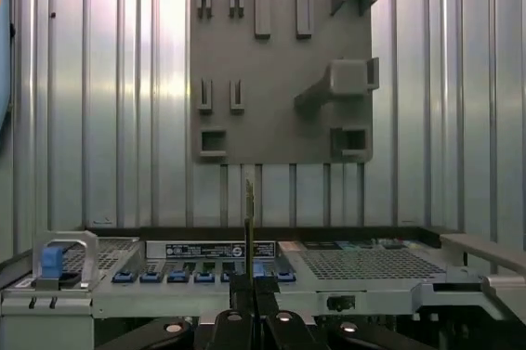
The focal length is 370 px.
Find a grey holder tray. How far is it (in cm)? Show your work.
Pixel: (283, 69)
Edge pixels: (190, 68), (377, 66)
Apparent span = sqrt((377 - 190)^2 + (68 - 66)^2) = 187 px
Actual span: about 20.2 cm
Depth = focal length * actual span / apparent span = 370 * 20.2 / 187 = 40.0 cm
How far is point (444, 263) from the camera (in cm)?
32.1
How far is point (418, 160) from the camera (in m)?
0.428
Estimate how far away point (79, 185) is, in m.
0.422
